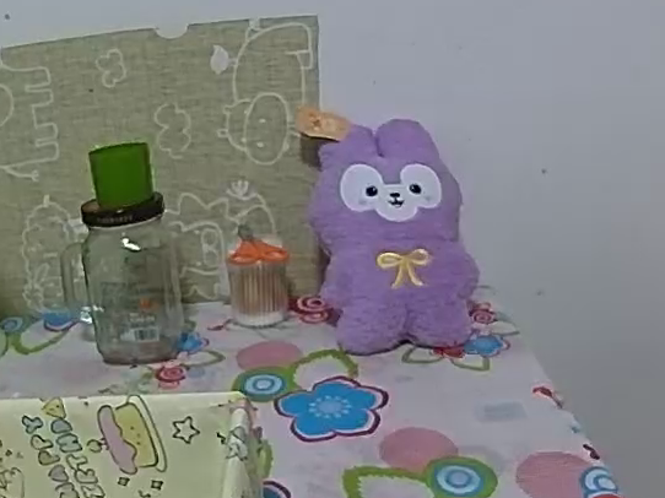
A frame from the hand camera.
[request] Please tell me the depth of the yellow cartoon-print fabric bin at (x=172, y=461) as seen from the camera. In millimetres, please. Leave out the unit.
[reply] 406
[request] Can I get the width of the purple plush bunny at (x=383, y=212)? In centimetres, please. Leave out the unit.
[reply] 11.9
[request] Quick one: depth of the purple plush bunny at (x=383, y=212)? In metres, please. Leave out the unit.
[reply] 0.639
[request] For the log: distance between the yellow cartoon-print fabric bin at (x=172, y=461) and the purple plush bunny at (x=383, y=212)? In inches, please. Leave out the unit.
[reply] 13.0
